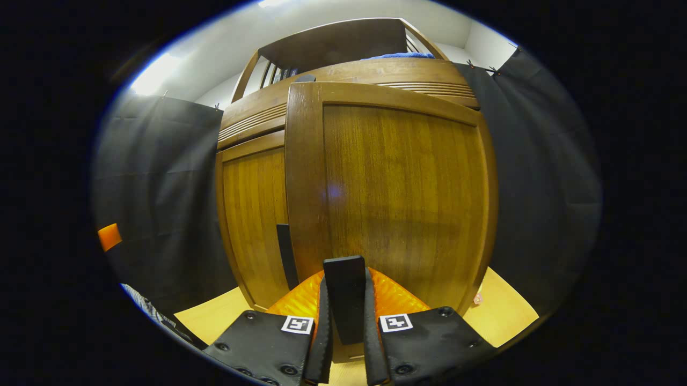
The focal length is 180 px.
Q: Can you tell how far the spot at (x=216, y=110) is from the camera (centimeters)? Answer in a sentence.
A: From the lens, the spot at (x=216, y=110) is about 91.1 centimeters away.
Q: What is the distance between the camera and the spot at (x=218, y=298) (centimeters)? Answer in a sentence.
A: The z-distance from the camera to the spot at (x=218, y=298) is 47.9 centimeters.
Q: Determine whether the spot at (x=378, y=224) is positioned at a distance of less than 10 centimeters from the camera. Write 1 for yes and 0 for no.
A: 0
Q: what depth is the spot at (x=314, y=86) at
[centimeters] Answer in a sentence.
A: The camera's distance to the spot at (x=314, y=86) comes out to 14.3 centimeters.
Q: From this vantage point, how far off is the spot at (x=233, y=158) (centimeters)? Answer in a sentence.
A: The distance between the lens and the spot at (x=233, y=158) is 31.7 centimeters.
